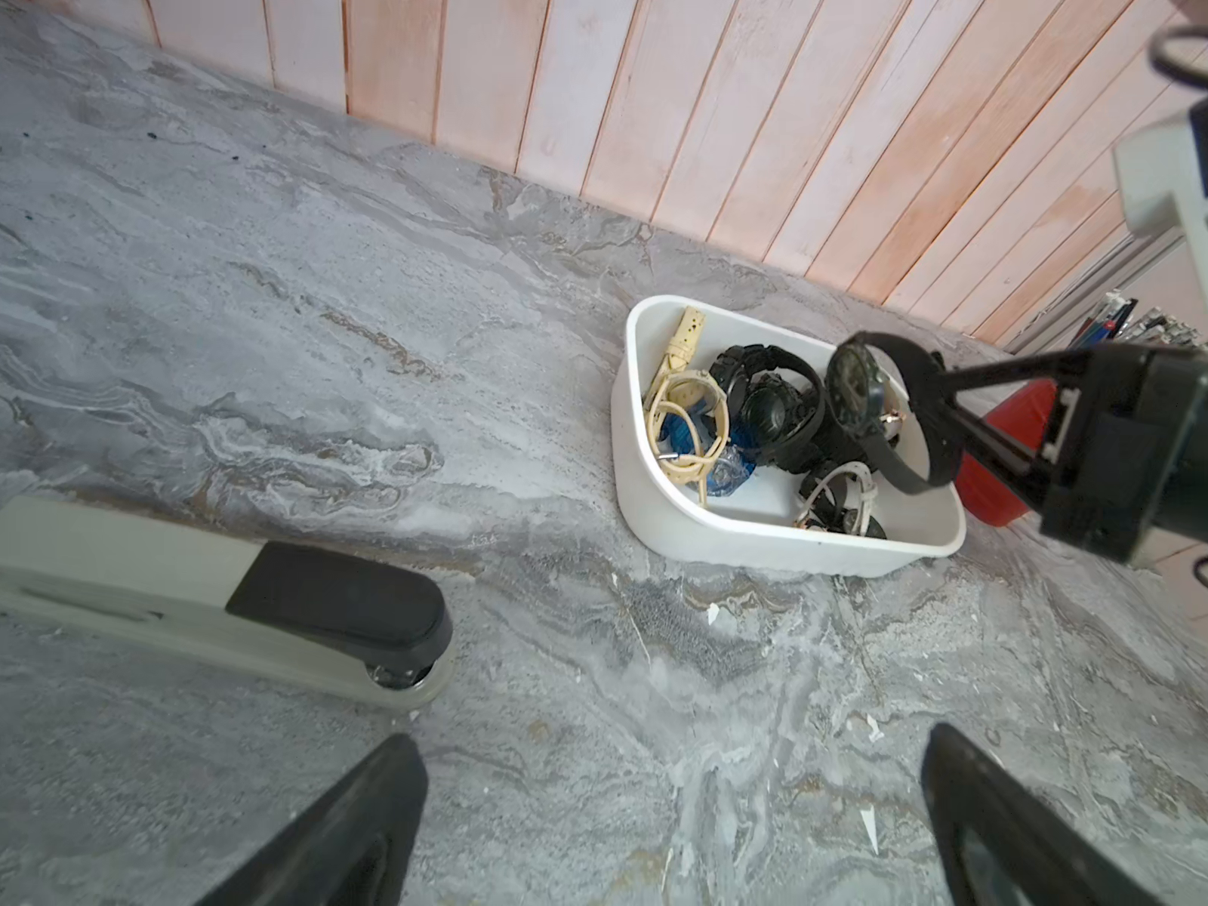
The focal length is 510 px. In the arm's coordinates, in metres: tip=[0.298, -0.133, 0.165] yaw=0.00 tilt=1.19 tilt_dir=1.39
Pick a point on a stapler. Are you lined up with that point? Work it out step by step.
Stapler: at (340, 624)
Going straight down, the gripper lands at: (515, 832)
Error right in the picture ≈ -0.077 m
Error up in the picture ≈ 0.046 m
Picture right, in the arm's axes = (cos(yaw), sin(yaw)) = (cos(0.00), sin(0.00)) = (1.000, 0.000)
Picture up, in the arm's axes = (-sin(yaw), cos(yaw)) = (0.000, 1.000)
Move = error right × picture right + error up × picture up = -0.077 × (1.000, 0.000) + 0.046 × (0.000, 1.000) = (-0.077, 0.046) m
New position = tip + move = (0.298, -0.133) + (-0.077, 0.046) = (0.221, -0.087) m
Distance to move = √((-0.077)² + 0.046²) = 0.090 m
Lined up (within 0.02 m)? 0.090 ≥ 0.02, so no
